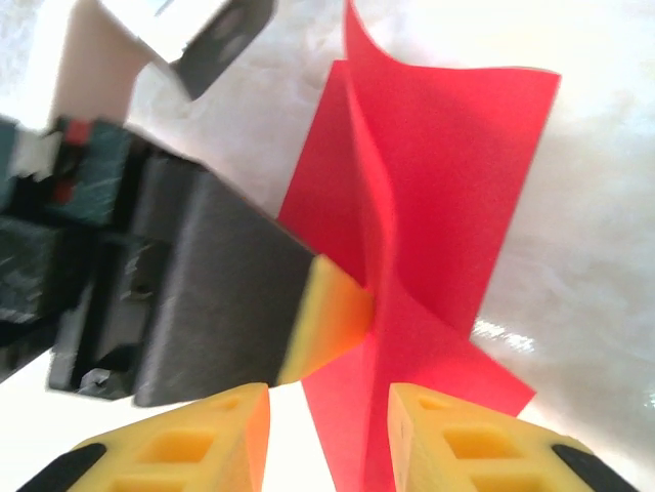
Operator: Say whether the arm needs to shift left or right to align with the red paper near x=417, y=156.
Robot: right
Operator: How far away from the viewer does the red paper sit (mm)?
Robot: 153
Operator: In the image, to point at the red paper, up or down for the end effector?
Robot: up
